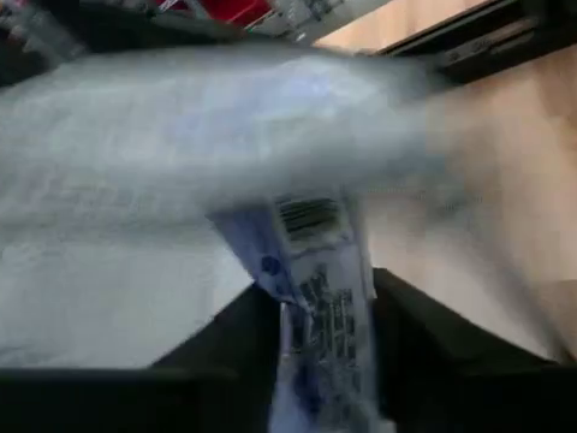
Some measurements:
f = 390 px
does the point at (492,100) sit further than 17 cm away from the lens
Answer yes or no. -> Yes
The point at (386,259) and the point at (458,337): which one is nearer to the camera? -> The closer one is the point at (458,337).
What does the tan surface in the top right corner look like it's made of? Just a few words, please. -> Wood or wood-effect material
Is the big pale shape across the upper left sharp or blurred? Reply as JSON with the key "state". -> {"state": "blurred"}
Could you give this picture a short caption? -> Blurry close-up of a printed packet
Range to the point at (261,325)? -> Maybe 7.2 cm.
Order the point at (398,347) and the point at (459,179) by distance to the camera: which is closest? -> The closer one is the point at (398,347).
